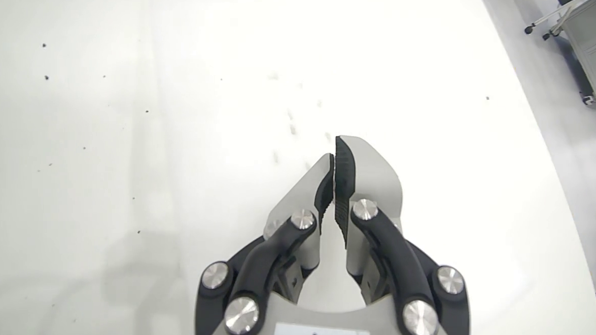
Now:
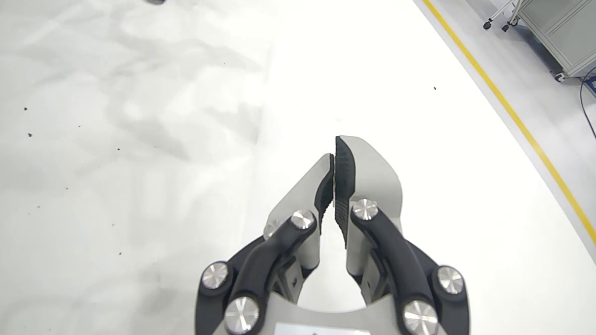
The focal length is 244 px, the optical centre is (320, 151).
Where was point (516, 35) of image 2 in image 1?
[554, 47]
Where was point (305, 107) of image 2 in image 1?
[353, 95]
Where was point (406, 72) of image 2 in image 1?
[462, 74]
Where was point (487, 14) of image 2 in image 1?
[531, 18]
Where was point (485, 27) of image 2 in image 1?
[526, 31]
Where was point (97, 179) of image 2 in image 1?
[119, 142]
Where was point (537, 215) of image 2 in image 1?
[560, 251]
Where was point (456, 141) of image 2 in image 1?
[499, 160]
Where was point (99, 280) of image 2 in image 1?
[112, 257]
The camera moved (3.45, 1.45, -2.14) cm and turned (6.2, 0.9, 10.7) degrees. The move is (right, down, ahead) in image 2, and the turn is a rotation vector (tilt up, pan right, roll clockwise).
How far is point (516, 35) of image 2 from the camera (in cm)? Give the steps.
Same point in image 1: (554, 47)
Lens distortion: too large to triangulate
Depth by eye ≈ 244.2 cm
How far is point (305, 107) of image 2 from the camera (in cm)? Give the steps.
Same point in image 1: (353, 95)
Lens distortion: small
With the camera's turn undone = (353, 95) rotated by (-6.2, -0.9, -10.7) degrees = (340, 117)
Shift in x = 340 − 305 = 35 px
Pixels from centre = 340 − 320 = 20 px
Depth = (focal length × move right − pixels from centre × move ahead) / shift = (244 × 3.45 − 20 × (-2.14)) / 35 = (841.8 − (-42.8)) / 35 = 884.6 / 35 = 25.3 cm
